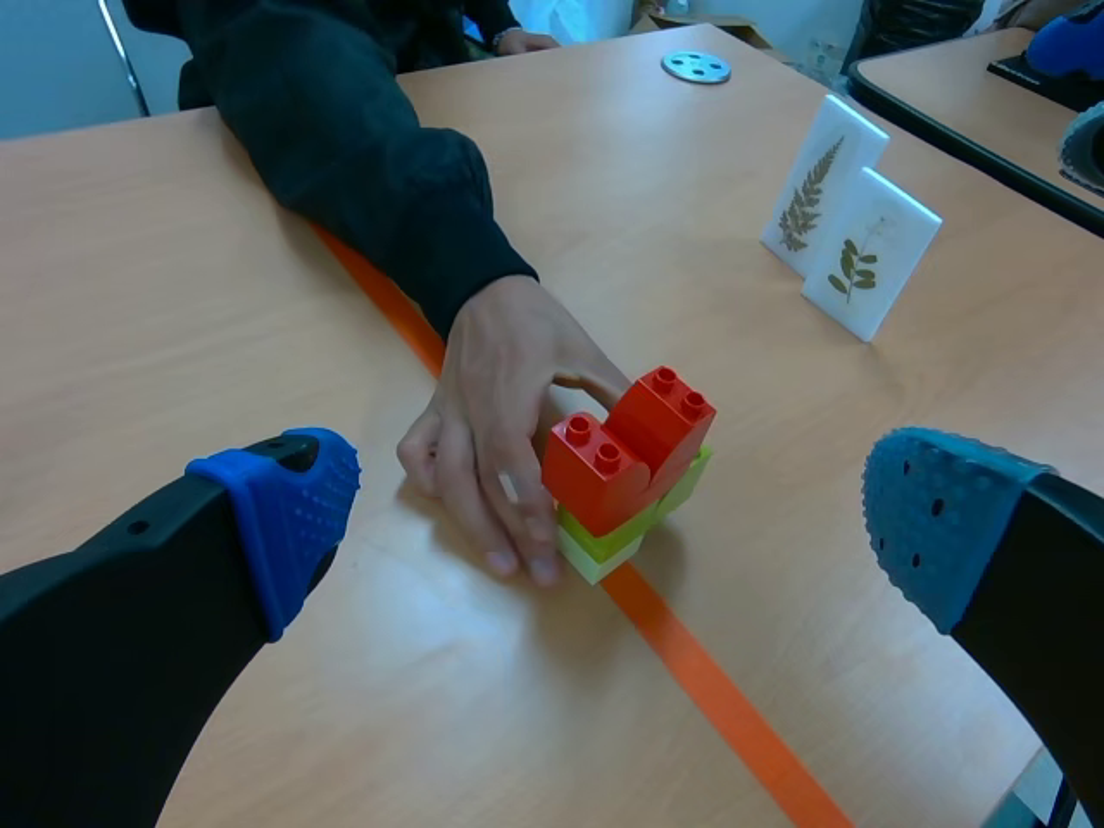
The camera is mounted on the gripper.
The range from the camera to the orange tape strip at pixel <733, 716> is 28.4 centimeters.
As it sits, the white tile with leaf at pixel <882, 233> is 8.8 centimeters tall.
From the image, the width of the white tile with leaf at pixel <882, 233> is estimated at 5.4 centimeters.
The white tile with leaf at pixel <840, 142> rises 10.5 centimeters from the table.
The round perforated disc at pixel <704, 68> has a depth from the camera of 67.4 centimeters.
